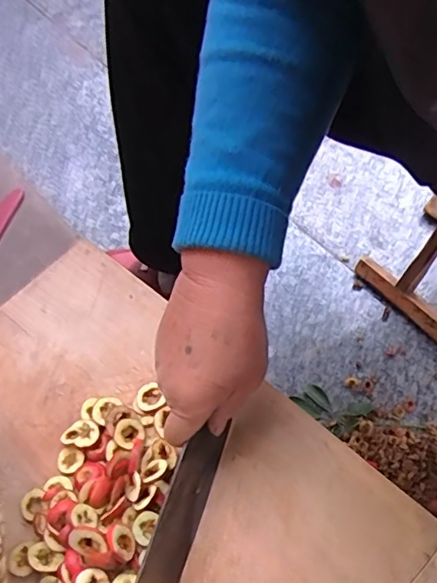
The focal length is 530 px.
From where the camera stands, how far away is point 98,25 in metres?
1.263

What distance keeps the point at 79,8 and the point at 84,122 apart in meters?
0.352

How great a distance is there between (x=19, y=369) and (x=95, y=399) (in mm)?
85

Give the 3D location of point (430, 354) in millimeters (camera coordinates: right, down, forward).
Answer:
(289, 89, 704)

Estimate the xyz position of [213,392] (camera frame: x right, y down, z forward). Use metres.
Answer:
(-0.003, 0.070, 0.351)

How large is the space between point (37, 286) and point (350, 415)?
39.7cm

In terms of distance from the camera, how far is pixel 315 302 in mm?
772

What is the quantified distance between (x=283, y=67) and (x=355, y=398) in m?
0.438

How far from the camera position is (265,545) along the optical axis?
0.376 m

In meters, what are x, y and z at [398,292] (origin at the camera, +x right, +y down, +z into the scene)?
(0.248, 0.007, 0.728)

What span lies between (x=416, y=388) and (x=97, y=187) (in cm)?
61.6

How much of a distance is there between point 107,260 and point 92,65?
728 millimetres

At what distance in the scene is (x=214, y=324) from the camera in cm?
35.1

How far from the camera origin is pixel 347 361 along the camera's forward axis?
712mm

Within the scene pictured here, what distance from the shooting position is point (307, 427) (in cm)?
43.2

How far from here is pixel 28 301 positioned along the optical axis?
54.4 centimetres

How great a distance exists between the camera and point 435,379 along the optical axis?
682 mm

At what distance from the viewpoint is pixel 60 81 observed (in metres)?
1.155
